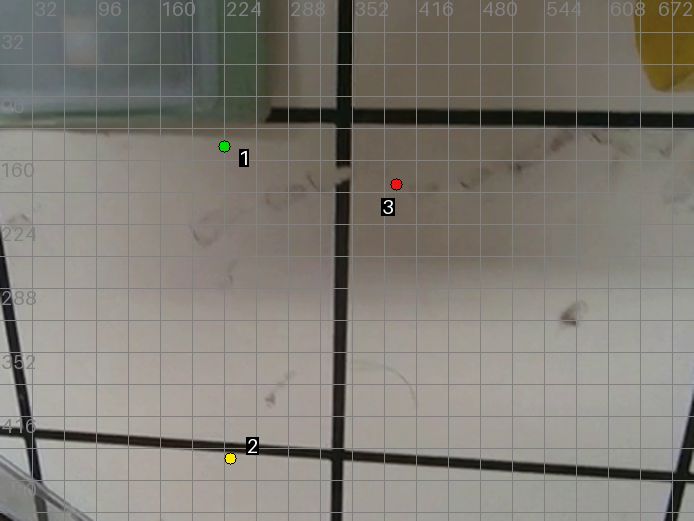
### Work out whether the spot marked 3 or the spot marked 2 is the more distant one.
My answer is the spot marked 2.

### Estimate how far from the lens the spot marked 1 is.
Looks like 189 mm.

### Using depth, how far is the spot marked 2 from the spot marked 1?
Around 96 mm.

